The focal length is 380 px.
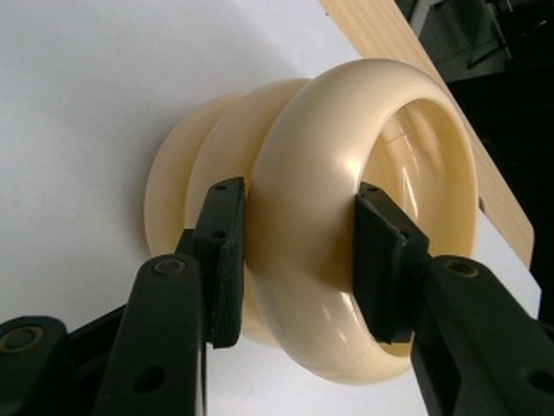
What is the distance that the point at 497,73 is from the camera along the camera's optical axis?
4.072ft

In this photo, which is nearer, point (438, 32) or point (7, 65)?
point (7, 65)

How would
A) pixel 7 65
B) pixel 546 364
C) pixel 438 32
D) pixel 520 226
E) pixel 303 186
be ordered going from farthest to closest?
pixel 438 32, pixel 520 226, pixel 7 65, pixel 303 186, pixel 546 364

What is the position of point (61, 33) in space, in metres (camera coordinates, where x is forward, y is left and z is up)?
(0.139, 0.082, 0.066)

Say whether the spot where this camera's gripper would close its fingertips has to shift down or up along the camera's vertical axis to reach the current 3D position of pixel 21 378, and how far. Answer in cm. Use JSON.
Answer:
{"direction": "down", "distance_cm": 1.6}

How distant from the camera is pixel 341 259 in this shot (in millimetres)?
93

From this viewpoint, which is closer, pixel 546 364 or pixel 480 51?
pixel 546 364

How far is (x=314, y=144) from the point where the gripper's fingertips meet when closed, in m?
0.032

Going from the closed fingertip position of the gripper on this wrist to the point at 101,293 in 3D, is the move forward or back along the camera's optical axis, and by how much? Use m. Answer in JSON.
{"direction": "forward", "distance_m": 0.039}

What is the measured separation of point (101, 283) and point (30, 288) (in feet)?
0.083

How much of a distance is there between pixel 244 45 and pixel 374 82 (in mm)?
117

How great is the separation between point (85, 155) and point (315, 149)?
103mm

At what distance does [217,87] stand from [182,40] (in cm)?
2.7

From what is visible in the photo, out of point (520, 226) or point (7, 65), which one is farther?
point (520, 226)

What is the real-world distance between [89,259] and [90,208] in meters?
0.020

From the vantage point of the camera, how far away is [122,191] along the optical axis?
156 millimetres

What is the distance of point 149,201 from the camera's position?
0.516 feet

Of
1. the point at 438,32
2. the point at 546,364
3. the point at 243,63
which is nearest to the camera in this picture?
the point at 546,364

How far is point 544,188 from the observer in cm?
120.1

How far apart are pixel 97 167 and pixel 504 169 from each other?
4.953ft

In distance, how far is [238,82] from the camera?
196mm

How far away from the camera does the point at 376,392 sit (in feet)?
0.957

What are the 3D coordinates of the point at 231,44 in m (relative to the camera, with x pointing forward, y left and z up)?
(0.193, 0.024, 0.085)

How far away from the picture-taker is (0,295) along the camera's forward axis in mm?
128

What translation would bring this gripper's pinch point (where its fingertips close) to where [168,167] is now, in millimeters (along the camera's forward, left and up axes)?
(43, 53, 24)

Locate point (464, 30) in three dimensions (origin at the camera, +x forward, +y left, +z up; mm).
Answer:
(1856, -922, 873)

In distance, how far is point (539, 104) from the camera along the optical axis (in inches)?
46.42
